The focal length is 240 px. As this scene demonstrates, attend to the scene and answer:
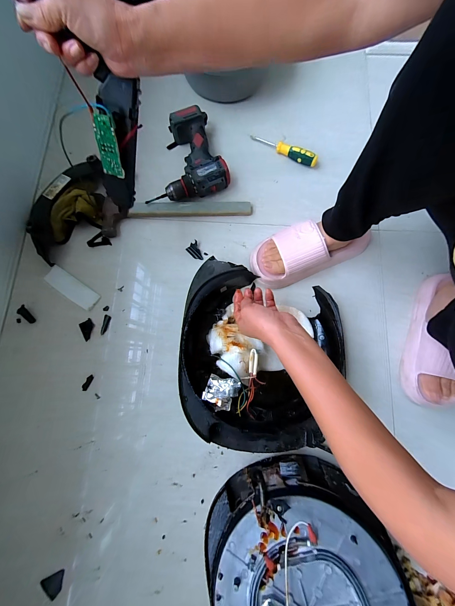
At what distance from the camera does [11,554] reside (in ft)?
1.411

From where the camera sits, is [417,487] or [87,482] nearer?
[417,487]

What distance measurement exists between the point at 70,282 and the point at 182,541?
0.547 metres

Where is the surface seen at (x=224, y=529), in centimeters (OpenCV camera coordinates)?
(-0.4, 37.5, 39.6)

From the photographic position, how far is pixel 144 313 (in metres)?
0.512

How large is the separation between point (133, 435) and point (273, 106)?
2.704 feet

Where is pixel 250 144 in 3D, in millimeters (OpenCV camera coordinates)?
(56, -392, 598)

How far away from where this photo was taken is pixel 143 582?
1.365 feet

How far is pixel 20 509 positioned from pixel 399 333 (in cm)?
81.1

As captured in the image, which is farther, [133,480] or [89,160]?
[89,160]

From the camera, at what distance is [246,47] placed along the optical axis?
25.8 centimetres

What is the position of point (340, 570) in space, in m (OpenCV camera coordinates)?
(0.160, 0.378, 0.336)

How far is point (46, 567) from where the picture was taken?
0.422 meters

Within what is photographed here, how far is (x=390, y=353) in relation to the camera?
0.500 meters

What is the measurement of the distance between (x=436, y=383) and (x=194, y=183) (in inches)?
24.48

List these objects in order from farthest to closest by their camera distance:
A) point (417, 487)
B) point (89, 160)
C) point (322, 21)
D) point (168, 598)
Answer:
point (89, 160), point (168, 598), point (322, 21), point (417, 487)

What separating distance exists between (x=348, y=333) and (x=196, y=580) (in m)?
0.530

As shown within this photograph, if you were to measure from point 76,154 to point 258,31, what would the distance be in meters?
0.554

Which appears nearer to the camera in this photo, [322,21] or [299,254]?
[322,21]

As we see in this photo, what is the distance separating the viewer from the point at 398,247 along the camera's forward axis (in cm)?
54.1

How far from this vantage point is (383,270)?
53.4cm

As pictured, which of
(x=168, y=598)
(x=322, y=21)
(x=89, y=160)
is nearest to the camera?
(x=322, y=21)

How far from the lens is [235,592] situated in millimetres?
347
